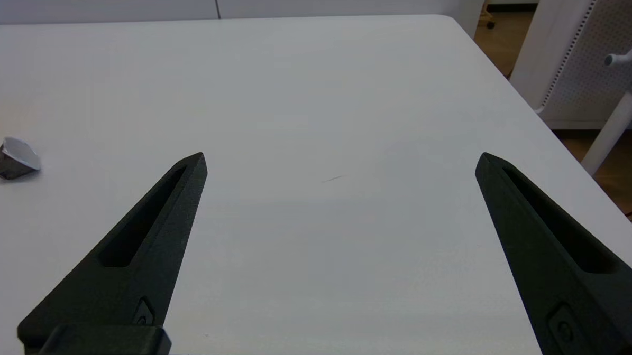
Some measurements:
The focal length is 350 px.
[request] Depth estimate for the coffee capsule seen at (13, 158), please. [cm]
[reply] 30.6 cm.
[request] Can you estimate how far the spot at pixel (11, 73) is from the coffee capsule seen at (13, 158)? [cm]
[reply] 27.8 cm.
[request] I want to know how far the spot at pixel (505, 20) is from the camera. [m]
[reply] 2.636 m.
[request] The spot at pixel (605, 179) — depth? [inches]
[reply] 57.1 in.
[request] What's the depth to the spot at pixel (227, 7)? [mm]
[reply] 611 mm.
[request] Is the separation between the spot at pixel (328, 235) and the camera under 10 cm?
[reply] No.
